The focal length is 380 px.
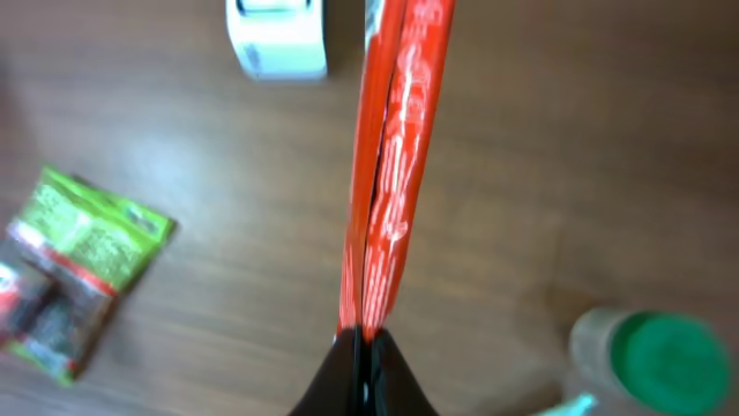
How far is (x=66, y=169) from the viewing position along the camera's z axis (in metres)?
0.395

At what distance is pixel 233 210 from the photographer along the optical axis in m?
0.375

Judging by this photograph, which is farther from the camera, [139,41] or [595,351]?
[139,41]

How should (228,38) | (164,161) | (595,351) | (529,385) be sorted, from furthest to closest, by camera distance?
(228,38) → (164,161) → (529,385) → (595,351)

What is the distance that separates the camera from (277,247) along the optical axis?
14.38 inches

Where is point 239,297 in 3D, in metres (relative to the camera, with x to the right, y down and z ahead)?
(-0.121, 0.087, 0.358)

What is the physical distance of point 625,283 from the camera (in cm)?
34.1

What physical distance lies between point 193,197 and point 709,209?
0.502 meters

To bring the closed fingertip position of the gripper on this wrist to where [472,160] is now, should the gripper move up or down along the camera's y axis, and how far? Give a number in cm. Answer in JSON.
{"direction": "up", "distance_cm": 8.2}

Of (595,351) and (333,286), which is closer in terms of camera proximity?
(595,351)

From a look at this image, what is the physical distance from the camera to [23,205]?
0.389 meters

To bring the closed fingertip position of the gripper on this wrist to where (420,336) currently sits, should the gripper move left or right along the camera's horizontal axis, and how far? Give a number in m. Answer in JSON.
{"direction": "right", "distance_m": 0.050}

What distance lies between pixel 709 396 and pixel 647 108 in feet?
0.871

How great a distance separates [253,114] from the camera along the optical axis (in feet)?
1.298

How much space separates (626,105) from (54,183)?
582 mm

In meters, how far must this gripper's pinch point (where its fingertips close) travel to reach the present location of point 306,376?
0.278

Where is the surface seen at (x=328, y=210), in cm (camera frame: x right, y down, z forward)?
(-3.7, 0.4, 37.0)

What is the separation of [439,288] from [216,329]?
0.701 feet

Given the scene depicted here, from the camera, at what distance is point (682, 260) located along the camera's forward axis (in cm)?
34.2

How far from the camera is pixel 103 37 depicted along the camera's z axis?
426 mm

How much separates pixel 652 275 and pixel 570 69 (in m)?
0.216

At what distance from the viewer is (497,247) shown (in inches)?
13.94

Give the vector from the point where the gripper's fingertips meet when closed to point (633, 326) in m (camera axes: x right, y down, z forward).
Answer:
(0.191, 0.050, 0.169)

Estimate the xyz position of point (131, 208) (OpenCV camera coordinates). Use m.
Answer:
(-0.236, 0.002, 0.373)

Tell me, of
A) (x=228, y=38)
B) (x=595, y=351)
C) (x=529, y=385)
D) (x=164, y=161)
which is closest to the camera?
(x=595, y=351)

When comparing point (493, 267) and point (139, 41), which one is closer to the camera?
point (493, 267)

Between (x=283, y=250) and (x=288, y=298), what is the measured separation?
4.6 centimetres
